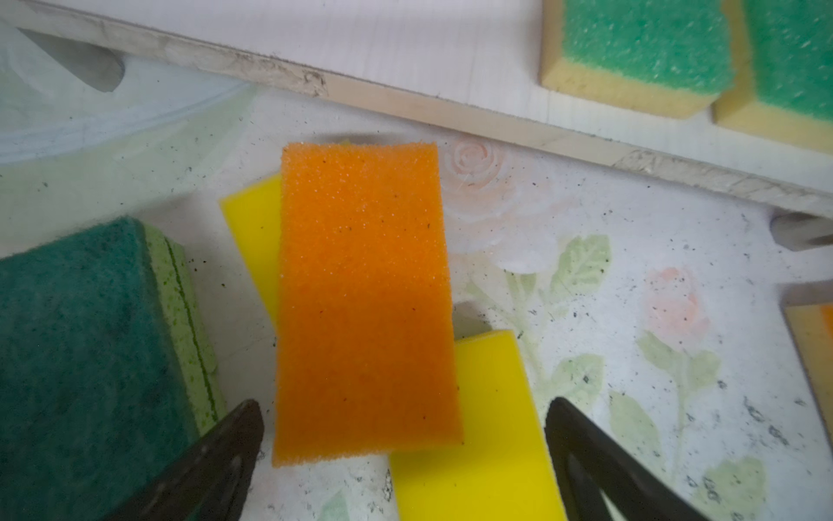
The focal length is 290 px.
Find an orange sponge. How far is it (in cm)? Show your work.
Pixel: (365, 350)
Edge pixels: (278, 304), (451, 304)
Apparent span = 451 - 278 = 173 px
Actual span ≈ 6.8 cm
Depth = focal length · actual span / apparent span = 290 · 6.8 / 173 = 11.4 cm
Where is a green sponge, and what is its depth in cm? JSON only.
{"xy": [96, 413], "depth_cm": 10.5}
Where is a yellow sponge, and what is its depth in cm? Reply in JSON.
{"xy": [484, 480], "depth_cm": 12.7}
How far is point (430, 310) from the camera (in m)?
0.117
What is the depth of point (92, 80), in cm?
16.9
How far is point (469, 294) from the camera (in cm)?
17.0
